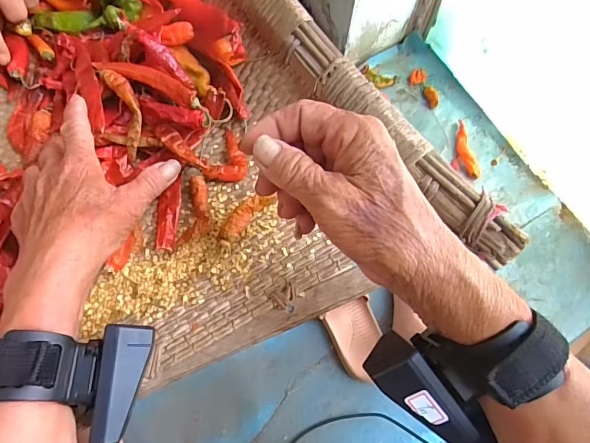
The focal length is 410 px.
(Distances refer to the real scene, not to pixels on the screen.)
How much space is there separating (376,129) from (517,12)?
945mm

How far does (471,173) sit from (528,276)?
0.226 metres

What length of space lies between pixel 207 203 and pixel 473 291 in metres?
0.229

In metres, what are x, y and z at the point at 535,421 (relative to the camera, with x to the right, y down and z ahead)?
(0.118, 0.098, 0.200)

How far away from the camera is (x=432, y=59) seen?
36.73 inches

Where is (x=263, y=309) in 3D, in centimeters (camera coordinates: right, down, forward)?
(-2.4, 6.5, 30.3)

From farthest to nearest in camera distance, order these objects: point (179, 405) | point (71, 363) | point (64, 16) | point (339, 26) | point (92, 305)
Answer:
1. point (339, 26)
2. point (179, 405)
3. point (64, 16)
4. point (92, 305)
5. point (71, 363)

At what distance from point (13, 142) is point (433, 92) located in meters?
0.799

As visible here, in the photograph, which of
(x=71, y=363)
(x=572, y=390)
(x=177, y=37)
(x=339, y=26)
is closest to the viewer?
(x=572, y=390)

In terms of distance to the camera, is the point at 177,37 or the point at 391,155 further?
the point at 177,37

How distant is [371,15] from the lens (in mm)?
812

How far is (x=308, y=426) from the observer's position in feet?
2.116

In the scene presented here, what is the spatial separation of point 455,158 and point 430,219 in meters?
0.730

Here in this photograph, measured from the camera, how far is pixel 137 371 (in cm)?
25.1

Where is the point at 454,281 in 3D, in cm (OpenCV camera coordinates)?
(7.4, 2.8, 19.0)

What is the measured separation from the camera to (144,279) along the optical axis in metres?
0.325

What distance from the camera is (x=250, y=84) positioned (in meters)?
0.386

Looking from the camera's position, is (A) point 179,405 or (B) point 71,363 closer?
(B) point 71,363

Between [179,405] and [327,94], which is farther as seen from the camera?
[179,405]

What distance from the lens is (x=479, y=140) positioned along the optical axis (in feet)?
2.889

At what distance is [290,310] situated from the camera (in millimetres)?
307

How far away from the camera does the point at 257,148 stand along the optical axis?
216 mm

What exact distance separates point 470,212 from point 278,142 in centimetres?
16.8
